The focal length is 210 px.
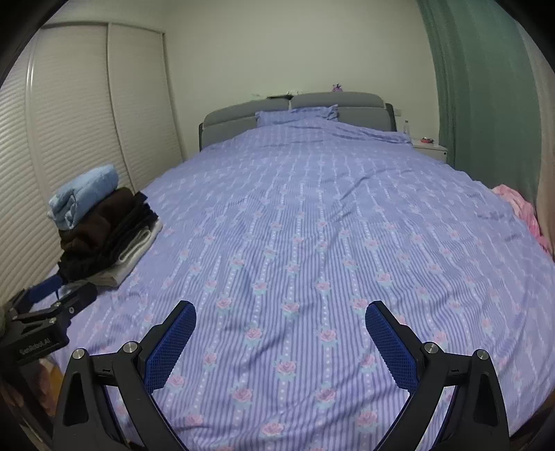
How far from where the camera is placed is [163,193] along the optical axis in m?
0.821

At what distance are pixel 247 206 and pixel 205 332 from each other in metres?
0.357

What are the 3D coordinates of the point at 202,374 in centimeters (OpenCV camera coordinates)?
(-10.6, 17.7, 23.0)

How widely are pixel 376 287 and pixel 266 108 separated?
1877mm

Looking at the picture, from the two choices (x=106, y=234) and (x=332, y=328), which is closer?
(x=332, y=328)

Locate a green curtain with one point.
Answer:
(486,87)

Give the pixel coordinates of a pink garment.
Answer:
(520,208)

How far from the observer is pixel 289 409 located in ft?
0.601

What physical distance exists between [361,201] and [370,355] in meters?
0.392

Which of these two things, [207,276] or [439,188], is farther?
[439,188]

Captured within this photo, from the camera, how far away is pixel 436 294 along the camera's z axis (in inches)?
10.45

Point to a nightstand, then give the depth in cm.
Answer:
(428, 147), 157.5 cm

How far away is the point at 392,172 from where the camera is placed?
67.9 centimetres

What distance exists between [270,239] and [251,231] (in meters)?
0.057

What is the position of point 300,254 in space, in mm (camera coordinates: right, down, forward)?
(31, 26, 370)

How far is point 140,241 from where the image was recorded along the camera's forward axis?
461 millimetres

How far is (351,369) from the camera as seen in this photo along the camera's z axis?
8.49 inches

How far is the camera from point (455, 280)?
0.275m

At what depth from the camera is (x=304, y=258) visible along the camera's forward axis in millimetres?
360

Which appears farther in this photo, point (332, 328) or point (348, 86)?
point (348, 86)
